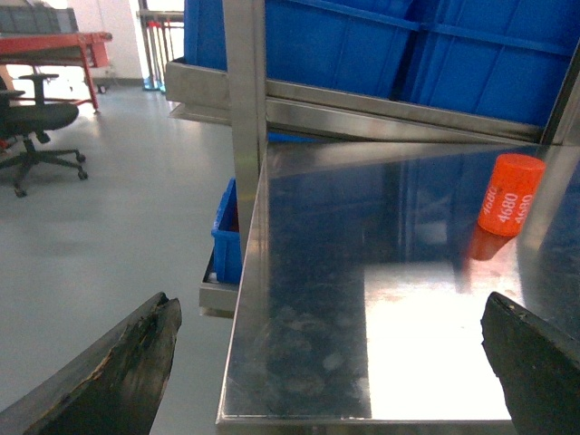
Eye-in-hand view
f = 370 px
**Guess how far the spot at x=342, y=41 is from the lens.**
approximately 745 millimeters

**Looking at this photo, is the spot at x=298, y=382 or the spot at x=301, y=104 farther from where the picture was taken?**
the spot at x=301, y=104

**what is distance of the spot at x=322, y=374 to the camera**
approximately 253 millimeters

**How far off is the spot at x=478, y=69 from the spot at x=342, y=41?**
approximately 278 millimeters

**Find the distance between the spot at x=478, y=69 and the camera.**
approximately 726 millimeters

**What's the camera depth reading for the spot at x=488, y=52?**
approximately 707 millimeters

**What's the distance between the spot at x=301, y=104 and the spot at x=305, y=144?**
approximately 76 millimeters

